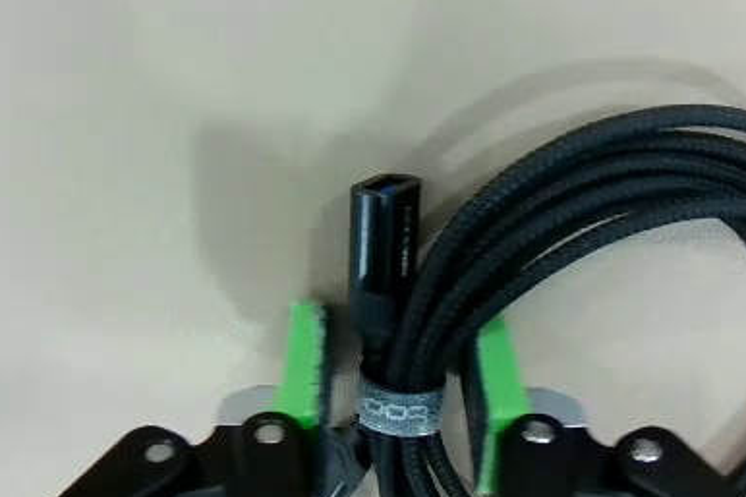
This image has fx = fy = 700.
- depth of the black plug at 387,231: 5 in
